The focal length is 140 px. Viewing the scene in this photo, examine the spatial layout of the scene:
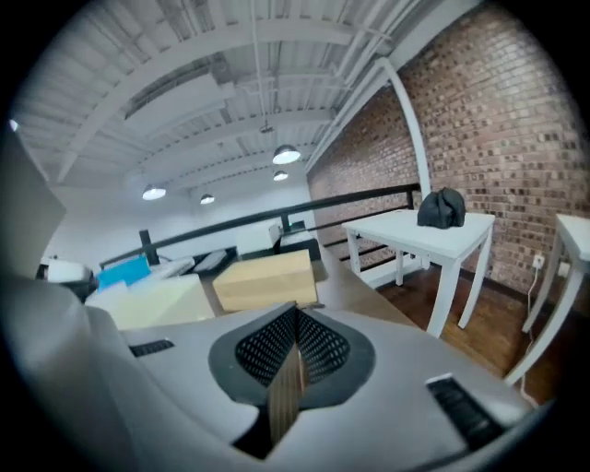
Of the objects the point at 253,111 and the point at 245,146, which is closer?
the point at 253,111

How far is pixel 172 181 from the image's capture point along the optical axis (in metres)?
4.01

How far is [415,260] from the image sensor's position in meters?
1.38

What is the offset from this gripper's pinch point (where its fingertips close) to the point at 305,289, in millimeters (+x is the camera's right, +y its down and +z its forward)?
(26, 58, 172)

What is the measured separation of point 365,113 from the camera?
1677mm

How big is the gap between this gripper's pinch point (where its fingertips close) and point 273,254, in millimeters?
447

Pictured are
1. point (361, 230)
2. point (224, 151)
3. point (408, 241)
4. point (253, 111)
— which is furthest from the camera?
point (224, 151)

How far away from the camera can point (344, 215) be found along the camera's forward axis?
3685 mm

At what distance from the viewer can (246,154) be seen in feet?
13.76

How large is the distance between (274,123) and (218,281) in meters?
3.30

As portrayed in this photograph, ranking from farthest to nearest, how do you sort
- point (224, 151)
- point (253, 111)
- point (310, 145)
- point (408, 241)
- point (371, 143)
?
1. point (310, 145)
2. point (224, 151)
3. point (253, 111)
4. point (371, 143)
5. point (408, 241)

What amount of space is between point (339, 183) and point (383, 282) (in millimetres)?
2830

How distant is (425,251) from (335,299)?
0.38 metres

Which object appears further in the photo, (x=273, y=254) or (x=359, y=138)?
(x=359, y=138)

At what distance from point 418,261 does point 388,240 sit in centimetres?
136.5

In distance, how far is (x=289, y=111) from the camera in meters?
2.41

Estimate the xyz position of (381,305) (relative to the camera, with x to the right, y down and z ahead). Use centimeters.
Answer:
(15.6, 12.9, 21.7)

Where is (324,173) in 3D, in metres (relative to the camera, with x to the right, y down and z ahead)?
(0.900, -1.952, 4.126)

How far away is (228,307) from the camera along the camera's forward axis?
0.982ft

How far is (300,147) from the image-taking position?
4428mm

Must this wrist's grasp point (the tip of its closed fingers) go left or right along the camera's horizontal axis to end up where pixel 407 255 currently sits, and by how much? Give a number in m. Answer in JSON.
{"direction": "right", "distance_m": 1.442}

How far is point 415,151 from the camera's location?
3.890 ft

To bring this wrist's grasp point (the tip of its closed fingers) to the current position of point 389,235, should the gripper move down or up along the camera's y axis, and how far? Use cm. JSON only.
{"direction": "up", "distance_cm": 5.3}

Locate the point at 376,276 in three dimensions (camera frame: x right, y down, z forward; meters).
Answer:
(0.824, 0.417, 1.286)

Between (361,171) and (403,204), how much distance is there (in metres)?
1.09

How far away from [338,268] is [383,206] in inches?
88.96

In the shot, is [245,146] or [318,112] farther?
[245,146]
